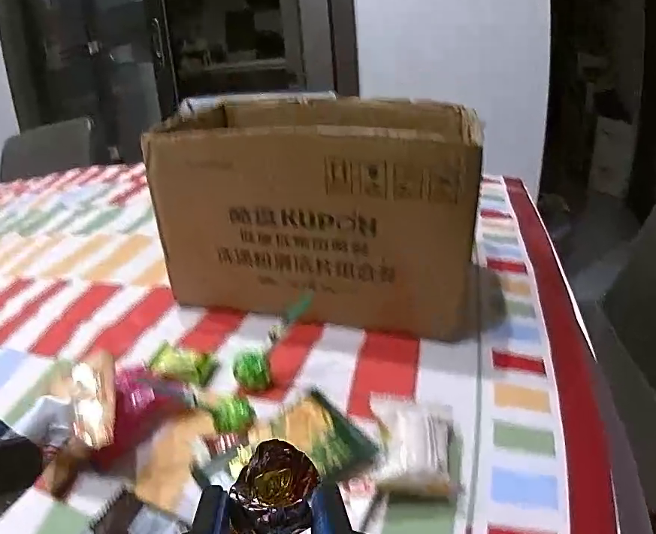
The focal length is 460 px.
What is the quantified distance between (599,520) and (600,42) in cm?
407.0

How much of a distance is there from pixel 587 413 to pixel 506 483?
0.297ft

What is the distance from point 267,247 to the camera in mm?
330

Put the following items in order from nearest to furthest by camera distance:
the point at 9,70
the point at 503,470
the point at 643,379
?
the point at 503,470 < the point at 643,379 < the point at 9,70

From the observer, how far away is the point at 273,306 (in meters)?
0.357

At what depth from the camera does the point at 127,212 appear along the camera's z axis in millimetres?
621

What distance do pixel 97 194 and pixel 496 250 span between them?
0.626m

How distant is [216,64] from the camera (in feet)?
11.797

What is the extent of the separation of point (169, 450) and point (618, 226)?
312.1 centimetres

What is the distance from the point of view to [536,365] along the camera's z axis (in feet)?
1.020

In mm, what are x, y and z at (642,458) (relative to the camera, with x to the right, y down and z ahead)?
(458, 233, 507)

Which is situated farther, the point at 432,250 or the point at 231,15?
the point at 231,15

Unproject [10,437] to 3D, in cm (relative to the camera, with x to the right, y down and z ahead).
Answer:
(-10.4, 5.1, 11.9)

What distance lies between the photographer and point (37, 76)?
1779 millimetres

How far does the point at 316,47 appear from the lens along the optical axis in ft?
5.139

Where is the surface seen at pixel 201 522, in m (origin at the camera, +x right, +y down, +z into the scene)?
(-0.027, 0.054, 0.085)

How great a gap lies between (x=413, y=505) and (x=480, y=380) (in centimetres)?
11.3

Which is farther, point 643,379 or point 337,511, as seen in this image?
point 643,379

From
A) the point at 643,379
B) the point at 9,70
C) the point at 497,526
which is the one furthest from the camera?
the point at 9,70

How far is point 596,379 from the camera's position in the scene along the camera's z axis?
0.969 feet

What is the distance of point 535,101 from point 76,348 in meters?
1.435

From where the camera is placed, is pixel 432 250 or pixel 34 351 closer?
pixel 432 250

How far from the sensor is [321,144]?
0.281 metres
